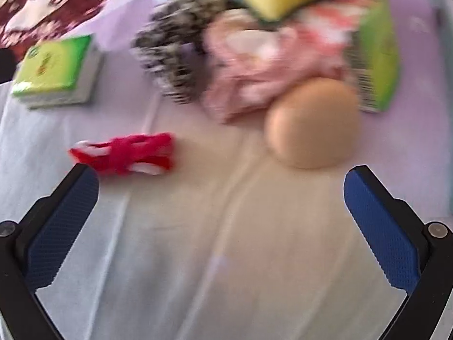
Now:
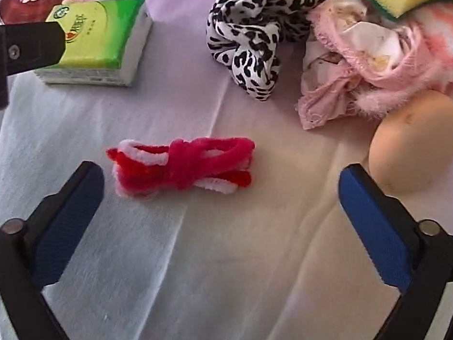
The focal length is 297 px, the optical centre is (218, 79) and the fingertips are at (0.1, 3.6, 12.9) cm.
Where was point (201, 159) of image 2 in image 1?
[132, 148]
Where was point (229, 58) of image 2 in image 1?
[157, 73]
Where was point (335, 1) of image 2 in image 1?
[224, 17]
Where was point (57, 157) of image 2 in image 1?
[37, 161]
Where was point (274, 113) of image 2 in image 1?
[196, 112]
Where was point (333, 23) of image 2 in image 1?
[217, 35]
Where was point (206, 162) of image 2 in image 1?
[135, 150]
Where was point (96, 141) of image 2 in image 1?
[65, 147]
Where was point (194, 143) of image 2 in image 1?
[128, 139]
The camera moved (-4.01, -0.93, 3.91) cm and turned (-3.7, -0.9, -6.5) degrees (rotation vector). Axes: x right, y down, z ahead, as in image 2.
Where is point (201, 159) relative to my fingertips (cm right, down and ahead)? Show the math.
Match in image 1: (132, 148)
Lens distortion: too large to triangulate
Estimated depth: about 11.3 cm
Right of the camera = (x - centre x) * depth / focal length = (201 - 218) * 11.3 / 297 = -0.6 cm
Down from the camera = (y - centre y) * depth / focal length = (159 - 79) * 11.3 / 297 = 3.0 cm
From the fingertips = (right, down, depth) - fingertips = (-0.6, 3.0, 11.3) - (0.1, 3.6, 12.9) = (-0.7, -0.6, -1.6) cm
Between the fingers? yes
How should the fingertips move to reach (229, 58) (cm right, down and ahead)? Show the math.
Match in image 1: (157, 73)
Lens distortion: small
Corrected for the turn = (157, 73) rotated by (3.7, 0.9, 6.5) degrees = (164, 47)
Shift in x = 164 - 229 = -65 px
Pixels from centre = 164 - 218 = -54 px
Depth = (focal length * move right - pixels from centre * move ahead) / shift = (297 * (-4.01) - (-54) * 3.91) / (-65) = (-1190.97 - (-211.14)) / (-65) = -979.83 / (-65) = 15.1 cm
Right of the camera = (x - centre x) * depth / focal length = (229 - 218) * 15.1 / 297 = 0.6 cm
Down from the camera = (y - centre y) * depth / focal length = (58 - 79) * 15.1 / 297 = -1.1 cm
From the fingertips = (right, down, depth) - fingertips = (0.6, -1.1, 15.1) - (0.1, 3.6, 12.9) = (0.5, -4.7, 2.2) cm
Between the fingers? no
